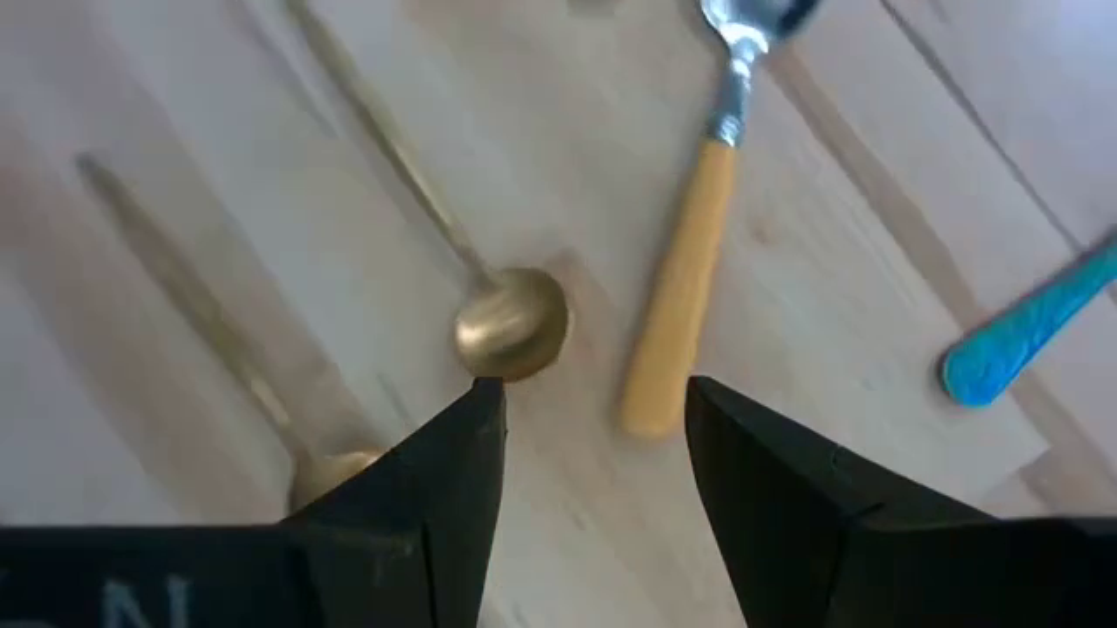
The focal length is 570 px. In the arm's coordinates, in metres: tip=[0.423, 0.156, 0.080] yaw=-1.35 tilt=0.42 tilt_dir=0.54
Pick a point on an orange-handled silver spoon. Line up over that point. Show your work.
Orange-handled silver spoon: pixel (688, 299)
Going straight down, the gripper lands at: (620, 374)
Gap right in the picture ≈ 0.021 m
Gap up in the picture ≈ 0.024 m
Picture right, in the arm's axes = (cos(yaw), sin(yaw)) = (cos(-1.35), sin(-1.35)) = (0.219, -0.976)
Picture up, in the arm's axes = (-sin(yaw), cos(yaw)) = (0.976, 0.219)
Move = gap right × picture right + gap up × picture up = 0.021 × (0.219, -0.976) + 0.024 × (0.976, 0.219) = (0.028, -0.015) m
Target = tip + move = (0.423, 0.156) + (0.028, -0.015) = (0.451, 0.141) m
Length of the move = √(0.028² + (-0.015)²) = 0.032 m
Lined up to begin with (within 0.02 m)? 0.032 ≥ 0.02, so no
